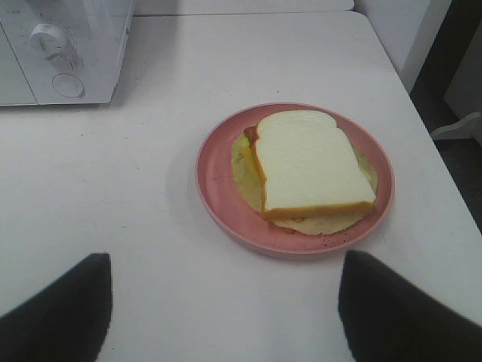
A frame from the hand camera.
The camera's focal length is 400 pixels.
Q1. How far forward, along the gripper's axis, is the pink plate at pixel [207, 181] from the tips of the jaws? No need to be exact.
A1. Around 309mm to go.

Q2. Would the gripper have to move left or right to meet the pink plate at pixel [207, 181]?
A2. Confirmed: left.

